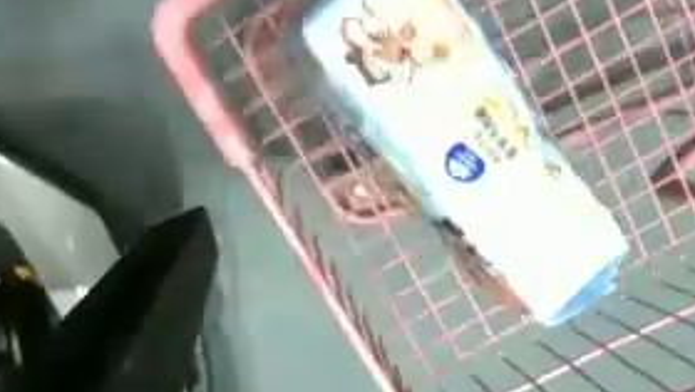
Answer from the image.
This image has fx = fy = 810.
Work out how far pixel (289, 311) is from the camera's viewpoint.
=> 44.0 inches.
What is the direct line distance between pixel (289, 311) and pixel (271, 251)?
=> 3.5 inches.
When you look at this picture and think about how far things are from the camera, which would you say is nearer, pixel (271, 251) or pixel (393, 58)?
=> Pixel (393, 58).
Give the 3D distance separating pixel (366, 18) and pixel (165, 98).
=> 26.8 inches.
Give the 3D distance separating pixel (348, 70) and pixel (55, 43).
=> 28.1 inches.
Of pixel (55, 43) and pixel (348, 70), which sits deeper in the scene?
=> Pixel (55, 43).
Tell me how far into the scene pixel (165, 98) sits, measured from the camera.
=> 41.3 inches.
Let me know the depth of pixel (366, 18).
=> 16.1 inches.
